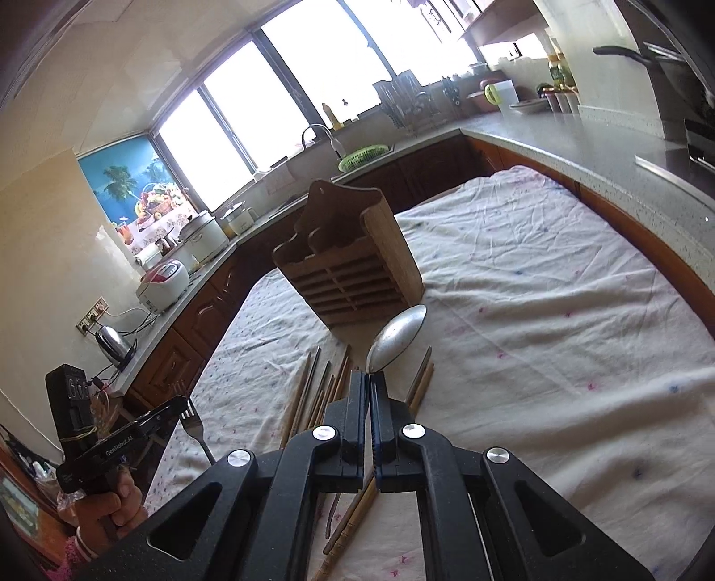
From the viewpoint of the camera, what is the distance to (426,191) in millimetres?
1233

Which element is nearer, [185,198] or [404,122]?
[404,122]

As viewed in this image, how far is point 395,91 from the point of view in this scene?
1.18 meters

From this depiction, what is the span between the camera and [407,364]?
27.5 centimetres

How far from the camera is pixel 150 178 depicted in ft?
5.30

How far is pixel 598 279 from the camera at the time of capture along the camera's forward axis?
0.685 feet

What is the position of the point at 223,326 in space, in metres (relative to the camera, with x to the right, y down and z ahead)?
(-0.723, 0.102, 1.298)

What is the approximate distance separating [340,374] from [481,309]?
0.17 m

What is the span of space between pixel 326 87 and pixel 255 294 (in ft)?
5.55

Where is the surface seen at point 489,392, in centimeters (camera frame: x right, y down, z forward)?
(10.5, 7.1, 20.3)

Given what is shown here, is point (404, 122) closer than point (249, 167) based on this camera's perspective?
Yes

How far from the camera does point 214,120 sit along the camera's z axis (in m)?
1.63

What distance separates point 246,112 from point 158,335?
69.86 inches

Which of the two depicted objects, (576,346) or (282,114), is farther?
(282,114)

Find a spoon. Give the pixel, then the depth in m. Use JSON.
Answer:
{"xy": [396, 333], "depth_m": 0.120}

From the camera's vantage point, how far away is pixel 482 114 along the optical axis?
42.63 inches

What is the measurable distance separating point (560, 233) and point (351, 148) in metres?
1.61

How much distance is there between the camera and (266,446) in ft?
0.91

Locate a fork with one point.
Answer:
(193, 425)
